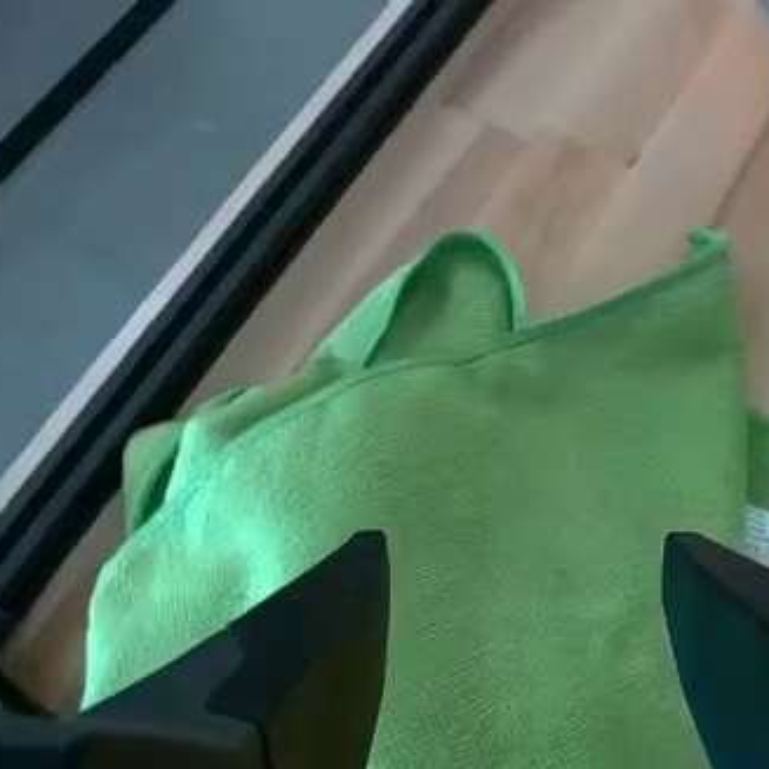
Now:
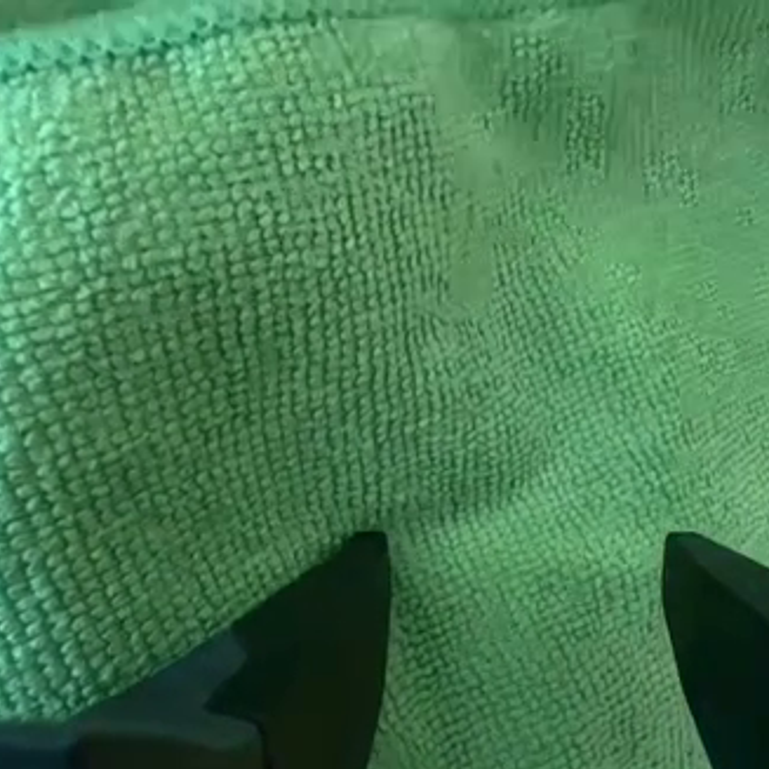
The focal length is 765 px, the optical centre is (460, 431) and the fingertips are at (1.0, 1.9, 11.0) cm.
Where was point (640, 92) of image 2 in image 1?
[559, 374]
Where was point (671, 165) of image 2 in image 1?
[589, 403]
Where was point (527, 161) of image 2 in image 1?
[502, 415]
